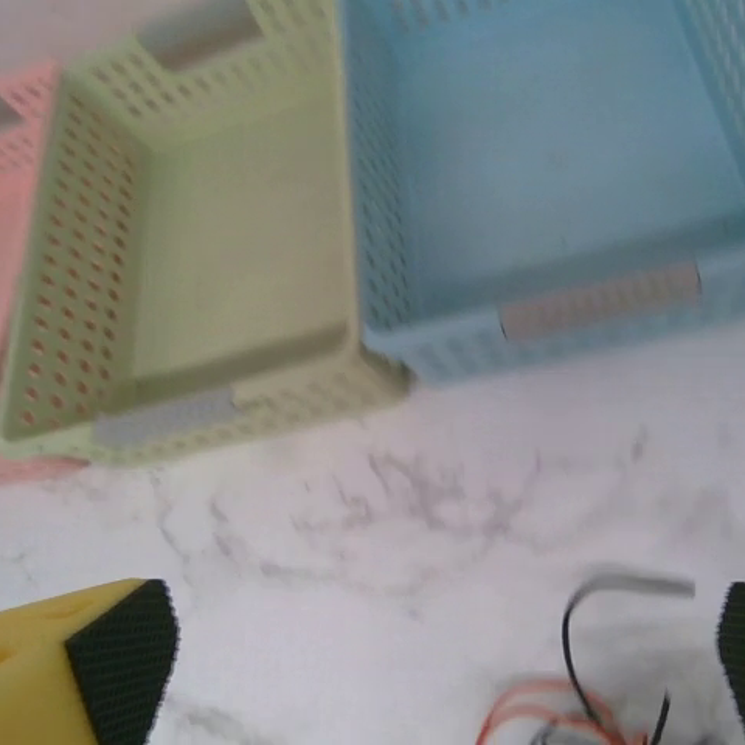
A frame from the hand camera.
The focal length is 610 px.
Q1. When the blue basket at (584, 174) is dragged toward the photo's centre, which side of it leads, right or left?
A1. Left.

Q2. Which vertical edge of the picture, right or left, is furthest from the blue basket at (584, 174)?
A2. Left.

